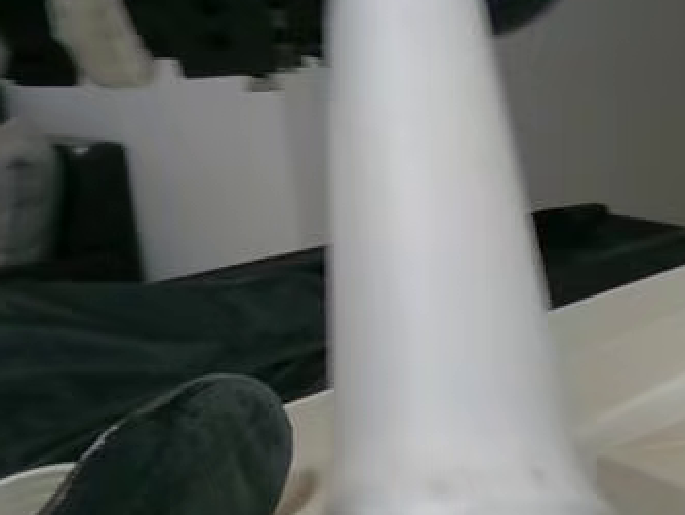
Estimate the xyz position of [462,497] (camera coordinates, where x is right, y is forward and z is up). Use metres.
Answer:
(0.013, 0.085, -0.025)

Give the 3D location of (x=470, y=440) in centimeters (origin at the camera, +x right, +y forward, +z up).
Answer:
(1.5, 9.1, -2.1)

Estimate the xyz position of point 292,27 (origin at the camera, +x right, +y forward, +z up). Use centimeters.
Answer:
(-1.1, 20.6, 5.4)

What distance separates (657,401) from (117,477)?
0.298 meters

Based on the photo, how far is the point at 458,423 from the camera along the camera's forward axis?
0.094 metres

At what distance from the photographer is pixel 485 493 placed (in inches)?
3.34

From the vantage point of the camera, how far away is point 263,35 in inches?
8.02

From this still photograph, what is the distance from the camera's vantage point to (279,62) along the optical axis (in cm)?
21.1

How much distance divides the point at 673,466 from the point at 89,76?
0.214m

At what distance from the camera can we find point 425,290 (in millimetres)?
109

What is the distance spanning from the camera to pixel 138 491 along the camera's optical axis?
71 mm

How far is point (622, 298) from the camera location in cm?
42.5

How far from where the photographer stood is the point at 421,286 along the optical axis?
0.110m

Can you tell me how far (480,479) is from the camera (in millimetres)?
87
